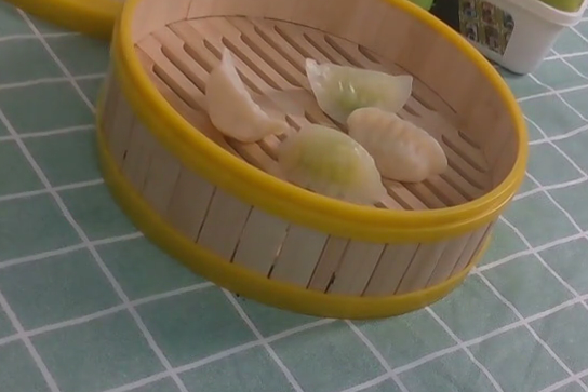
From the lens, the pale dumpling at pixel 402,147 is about 51 centimetres away.
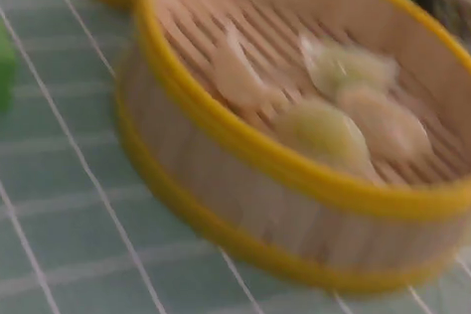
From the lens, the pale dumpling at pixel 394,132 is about 51 centimetres away.
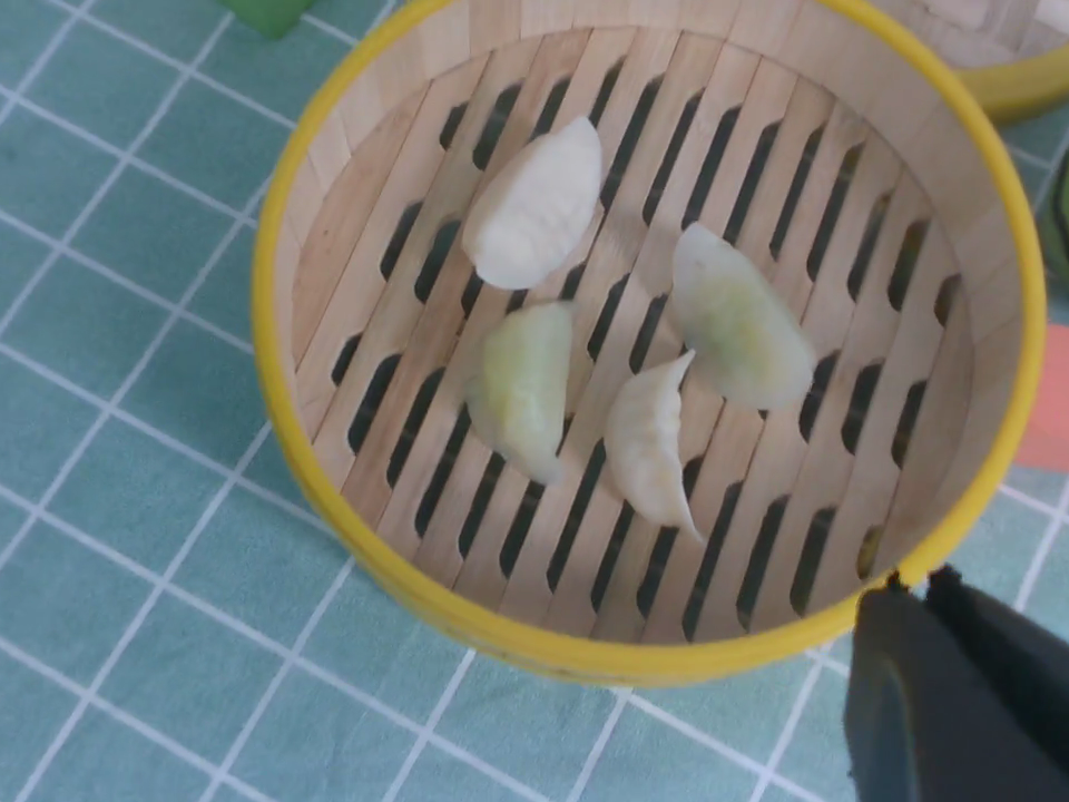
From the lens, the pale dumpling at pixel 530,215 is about 30 centimetres away.
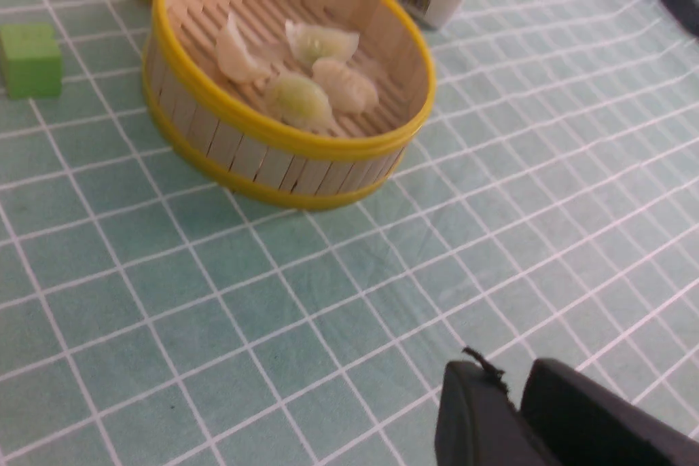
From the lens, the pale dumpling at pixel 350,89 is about 47 centimetres away.
